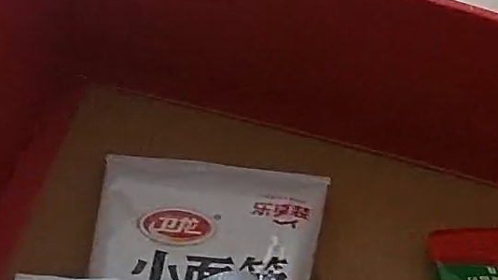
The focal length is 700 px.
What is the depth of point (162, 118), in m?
0.243
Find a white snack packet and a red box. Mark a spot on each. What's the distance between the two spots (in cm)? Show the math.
White snack packet: at (174, 222), depth: about 20.5 cm
Red box: at (314, 66), depth: about 21.9 cm
Offset in the image plane: about 6.7 cm
Depth offset = 21.9 - 20.5 = 1.4 cm
Straight-line distance = sqrt(offset in the image plane^2 + depth offset^2) = sqrt(6.7^2 + 1.4^2) = 6.8 cm
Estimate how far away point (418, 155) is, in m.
0.231
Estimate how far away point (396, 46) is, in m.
0.204
